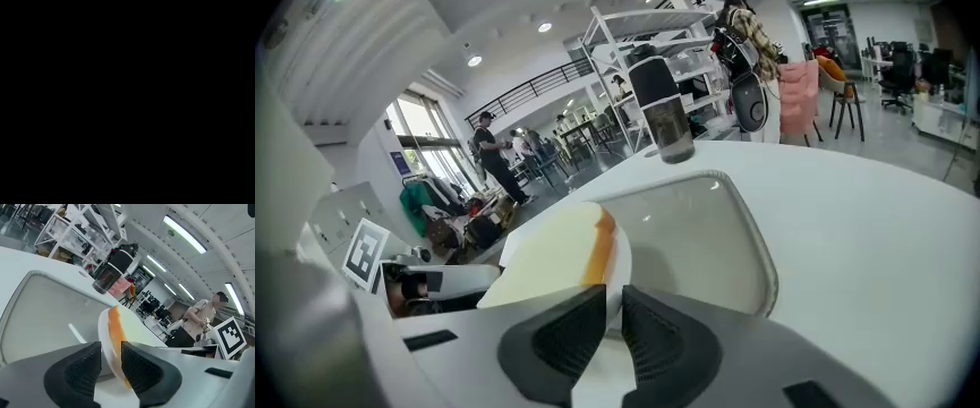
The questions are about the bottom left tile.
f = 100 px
From this vantage point, how far off is the bread near 113,324?
A) 2.4 inches
B) 5.1 inches
B) 5.1 inches

Relative to point 82,260, how far back does point 155,260 sit?
A) 23.6 inches
B) 47.7 inches
C) 11.7 inches
B) 47.7 inches

Depth-wise, which is further back, point 137,277 or point 47,285?
A) point 137,277
B) point 47,285
A) point 137,277

